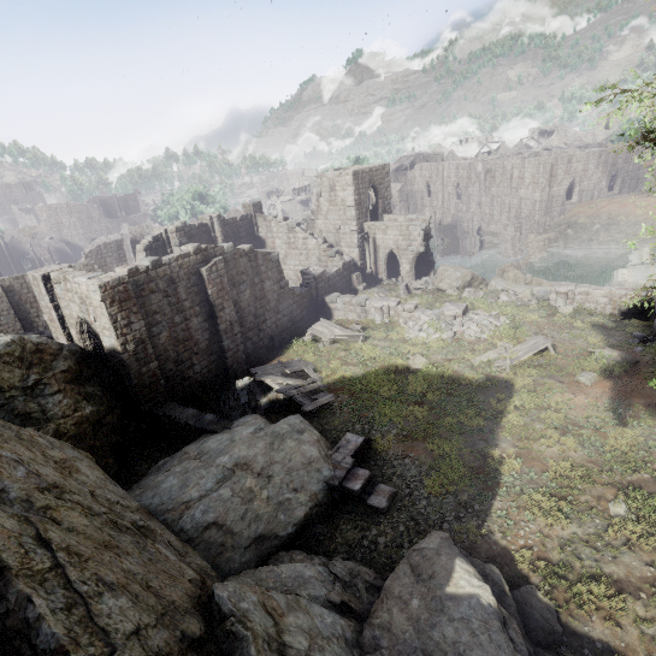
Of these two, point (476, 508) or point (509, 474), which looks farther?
point (509, 474)

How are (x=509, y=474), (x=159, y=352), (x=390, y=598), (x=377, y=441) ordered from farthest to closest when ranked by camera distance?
(x=159, y=352)
(x=377, y=441)
(x=509, y=474)
(x=390, y=598)

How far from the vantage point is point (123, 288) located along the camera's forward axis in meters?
15.4

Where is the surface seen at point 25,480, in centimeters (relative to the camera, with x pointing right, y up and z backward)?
(-563, -284, -708)

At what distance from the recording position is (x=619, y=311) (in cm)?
2302

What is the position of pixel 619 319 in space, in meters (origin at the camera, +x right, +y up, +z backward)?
(15.82, 0.47, -21.12)

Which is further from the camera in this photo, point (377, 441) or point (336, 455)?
point (377, 441)

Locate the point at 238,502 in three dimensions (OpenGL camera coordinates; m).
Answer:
(-2.65, -5.17, -11.37)

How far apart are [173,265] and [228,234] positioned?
51.3ft

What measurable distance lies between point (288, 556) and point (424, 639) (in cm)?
411

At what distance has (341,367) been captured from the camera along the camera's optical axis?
2065 centimetres

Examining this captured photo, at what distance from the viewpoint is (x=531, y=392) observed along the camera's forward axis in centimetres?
1518

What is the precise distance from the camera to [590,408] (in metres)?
14.4

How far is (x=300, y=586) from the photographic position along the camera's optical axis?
28.3 feet

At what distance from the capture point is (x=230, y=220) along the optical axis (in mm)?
32380

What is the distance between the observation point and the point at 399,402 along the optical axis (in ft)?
54.8

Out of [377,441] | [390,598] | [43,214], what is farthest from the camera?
[43,214]

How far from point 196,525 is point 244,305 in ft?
42.9

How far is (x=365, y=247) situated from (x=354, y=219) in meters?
2.96

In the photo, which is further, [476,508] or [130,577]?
[476,508]

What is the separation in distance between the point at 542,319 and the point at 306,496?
57.3ft

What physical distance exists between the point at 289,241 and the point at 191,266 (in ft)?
52.6

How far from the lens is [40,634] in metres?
4.40
